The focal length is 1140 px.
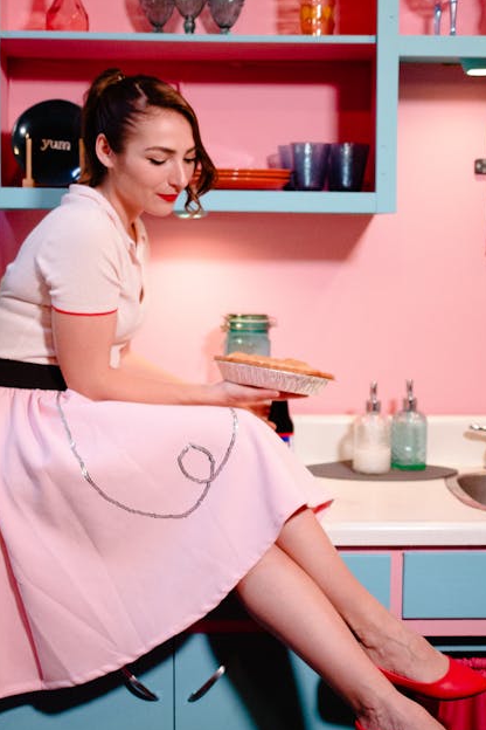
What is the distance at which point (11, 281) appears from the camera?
2.16 meters

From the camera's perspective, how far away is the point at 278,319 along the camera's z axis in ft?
8.93

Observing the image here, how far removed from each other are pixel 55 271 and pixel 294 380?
1.57 ft

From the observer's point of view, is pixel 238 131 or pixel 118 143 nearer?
pixel 118 143

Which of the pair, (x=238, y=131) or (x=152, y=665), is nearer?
(x=152, y=665)

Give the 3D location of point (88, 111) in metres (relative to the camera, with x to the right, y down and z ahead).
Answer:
(-0.31, -0.50, 2.22)

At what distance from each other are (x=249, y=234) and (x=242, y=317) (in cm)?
23

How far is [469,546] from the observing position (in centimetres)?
211

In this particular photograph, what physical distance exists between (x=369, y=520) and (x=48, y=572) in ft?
1.95

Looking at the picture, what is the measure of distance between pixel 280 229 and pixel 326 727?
115 centimetres

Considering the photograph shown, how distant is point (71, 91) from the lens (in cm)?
261

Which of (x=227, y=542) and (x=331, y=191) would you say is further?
(x=331, y=191)

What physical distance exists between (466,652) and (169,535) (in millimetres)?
625

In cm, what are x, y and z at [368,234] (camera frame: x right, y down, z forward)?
(30, -31, 272)

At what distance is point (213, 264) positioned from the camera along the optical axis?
2690mm

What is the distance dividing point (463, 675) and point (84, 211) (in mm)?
1068

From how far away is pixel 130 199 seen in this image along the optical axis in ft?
7.28

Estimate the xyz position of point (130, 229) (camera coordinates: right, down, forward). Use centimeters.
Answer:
(-23, -27, 229)

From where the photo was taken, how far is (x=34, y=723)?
6.83ft

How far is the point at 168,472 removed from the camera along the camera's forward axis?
196 centimetres

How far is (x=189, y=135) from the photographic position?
2.20 m
